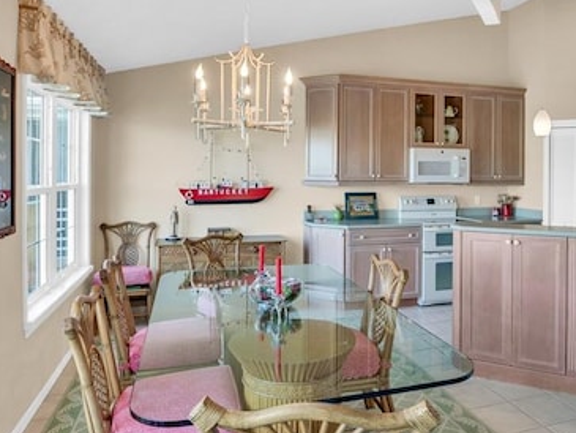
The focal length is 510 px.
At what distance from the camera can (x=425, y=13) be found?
5206mm

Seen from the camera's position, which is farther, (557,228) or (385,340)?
(557,228)

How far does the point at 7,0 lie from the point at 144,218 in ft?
9.42

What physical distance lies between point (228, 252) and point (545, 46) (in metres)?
4.08

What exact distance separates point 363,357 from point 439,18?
15.1 feet

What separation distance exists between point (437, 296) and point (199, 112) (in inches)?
148

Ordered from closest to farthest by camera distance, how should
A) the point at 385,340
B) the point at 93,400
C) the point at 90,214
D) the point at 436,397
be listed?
the point at 93,400 < the point at 385,340 < the point at 436,397 < the point at 90,214

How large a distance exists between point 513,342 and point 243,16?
318 centimetres

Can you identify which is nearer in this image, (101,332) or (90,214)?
(101,332)

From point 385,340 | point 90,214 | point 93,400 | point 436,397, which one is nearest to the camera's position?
point 93,400

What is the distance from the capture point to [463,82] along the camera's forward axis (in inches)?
228

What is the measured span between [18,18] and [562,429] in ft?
12.3

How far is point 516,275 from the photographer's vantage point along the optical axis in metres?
3.39

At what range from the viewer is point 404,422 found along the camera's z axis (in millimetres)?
1172

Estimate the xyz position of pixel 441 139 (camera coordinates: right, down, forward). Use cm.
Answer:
(175, -87, 561)

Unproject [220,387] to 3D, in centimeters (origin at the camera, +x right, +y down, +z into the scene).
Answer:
(-26, 69, 220)

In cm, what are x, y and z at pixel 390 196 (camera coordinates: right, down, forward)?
(119, -23, 578)

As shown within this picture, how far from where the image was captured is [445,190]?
5.89 m

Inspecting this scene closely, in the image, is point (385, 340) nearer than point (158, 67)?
Yes

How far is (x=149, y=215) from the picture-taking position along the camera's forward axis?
5364mm

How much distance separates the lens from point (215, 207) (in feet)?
17.8

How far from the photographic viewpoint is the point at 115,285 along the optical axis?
2883 millimetres

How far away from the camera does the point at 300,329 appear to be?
2410 mm
